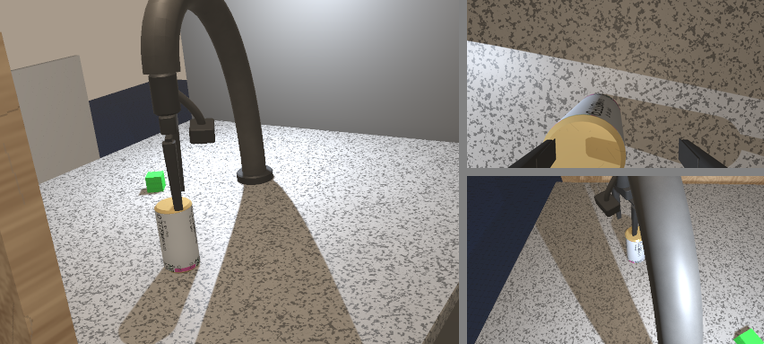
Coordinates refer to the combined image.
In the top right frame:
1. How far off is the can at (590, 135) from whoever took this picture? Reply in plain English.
The can at (590, 135) is at a depth of 119 millimeters.
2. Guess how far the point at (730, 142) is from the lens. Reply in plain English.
In this image, the depth of the point at (730, 142) is roughly 247 millimeters.
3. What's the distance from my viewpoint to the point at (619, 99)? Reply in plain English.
Measured from the camera, the point at (619, 99) is 240 millimeters away.
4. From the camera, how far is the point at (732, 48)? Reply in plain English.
Judging by eye, the point at (732, 48) is 235 millimeters from the camera.
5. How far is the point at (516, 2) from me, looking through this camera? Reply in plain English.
Measured from the camera, the point at (516, 2) is 228 millimeters away.
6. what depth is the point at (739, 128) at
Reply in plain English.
In this image, the depth of the point at (739, 128) is roughly 245 millimeters.
